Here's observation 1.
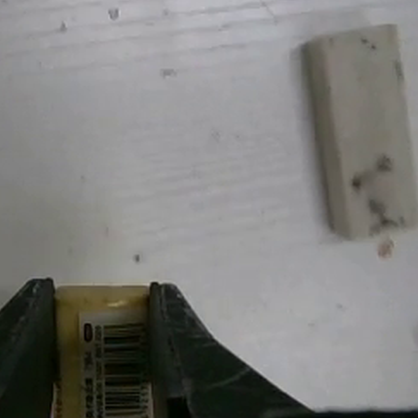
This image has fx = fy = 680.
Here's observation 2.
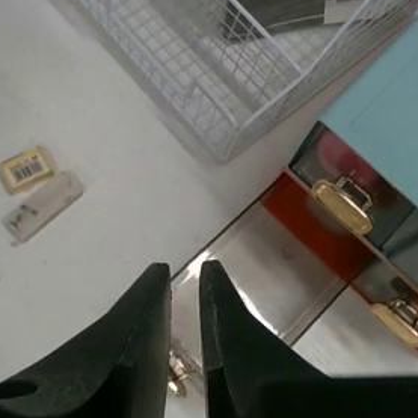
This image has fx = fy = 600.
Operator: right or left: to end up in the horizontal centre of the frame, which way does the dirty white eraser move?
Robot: right
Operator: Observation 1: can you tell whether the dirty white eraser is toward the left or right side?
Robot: right
